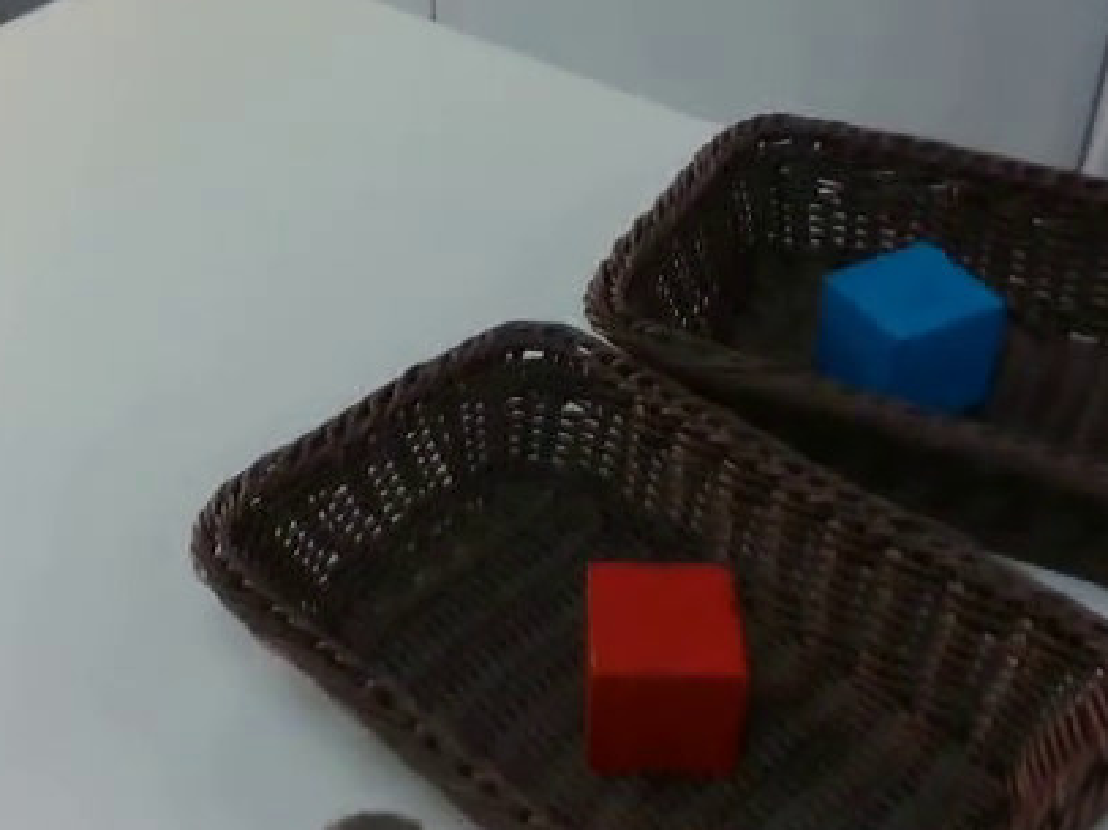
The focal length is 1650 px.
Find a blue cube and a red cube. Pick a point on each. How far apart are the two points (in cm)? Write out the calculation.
Blue cube: at (910, 330), depth ≈ 63.6 cm
Red cube: at (668, 678), depth ≈ 52.5 cm
Gap in the image plane ≈ 16.4 cm
Depth gap = 63.6 - 52.5 = 11.1 cm
Straight-line distance = sqrt(gap in the image plane^2 + depth gap^2) = sqrt(16.4^2 + 11.1^2) = 19.8 cm
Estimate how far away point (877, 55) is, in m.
0.807
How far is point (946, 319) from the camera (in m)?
0.639
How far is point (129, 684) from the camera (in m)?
0.621
